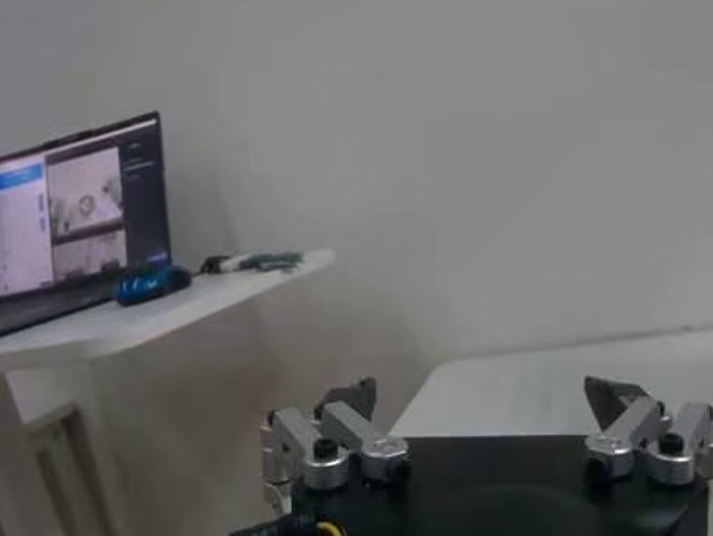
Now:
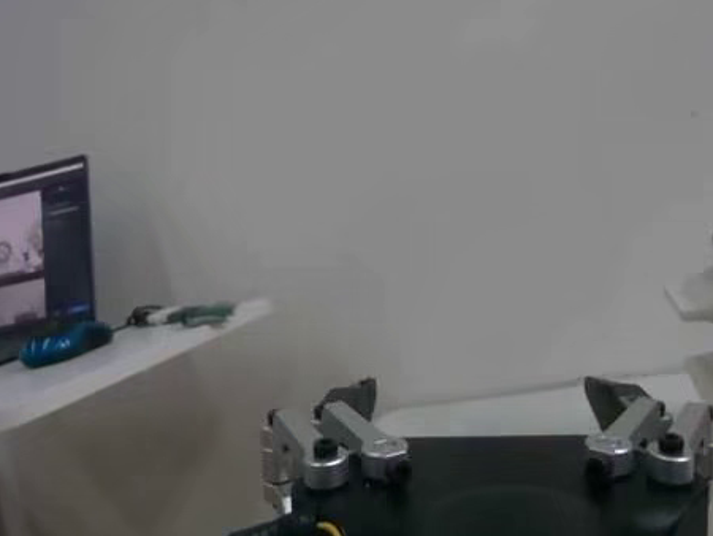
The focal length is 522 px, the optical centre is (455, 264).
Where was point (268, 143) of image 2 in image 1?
[328, 97]
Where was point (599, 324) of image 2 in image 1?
[660, 277]
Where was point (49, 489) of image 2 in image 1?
[132, 428]
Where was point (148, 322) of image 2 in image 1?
[220, 269]
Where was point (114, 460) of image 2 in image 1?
[188, 403]
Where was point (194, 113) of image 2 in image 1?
[256, 69]
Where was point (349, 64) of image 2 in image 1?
[408, 14]
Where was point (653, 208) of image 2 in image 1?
out of view
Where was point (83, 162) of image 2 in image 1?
[156, 118]
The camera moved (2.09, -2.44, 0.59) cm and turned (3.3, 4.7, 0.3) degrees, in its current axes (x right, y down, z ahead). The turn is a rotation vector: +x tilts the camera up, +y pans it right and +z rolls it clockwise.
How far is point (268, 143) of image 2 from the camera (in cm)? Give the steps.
Same point in image 1: (328, 97)
Lens distortion: small
Corrected for the turn = (328, 97) rotated by (-3.3, -4.7, -0.3) degrees = (283, 127)
Parallax in y = 127 - 143 = -16 px
Pixels from centre = 127 - 264 = -137 px
Depth = (focal length · move down - pixels from centre · move ahead) / parallax = (522 · (-2.44) - (-137) · 0.59) / (-16) = (-1273.68 - (-80.83)) / (-16) = -1192.85 / (-16) = 74.6 cm
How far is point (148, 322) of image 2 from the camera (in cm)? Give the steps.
Same point in image 1: (220, 269)
Lens distortion: small
Corrected for the turn = (220, 269) rotated by (-3.3, -4.7, -0.3) degrees = (166, 301)
Parallax in y = 301 - 322 = -21 px
Pixels from centre = 301 - 264 = 37 px
Depth = (focal length · move down - pixels from centre · move ahead) / parallax = (522 · (-2.44) - 37 · 0.59) / (-21) = (-1273.68 - 21.83) / (-21) = -1295.51 / (-21) = 61.7 cm
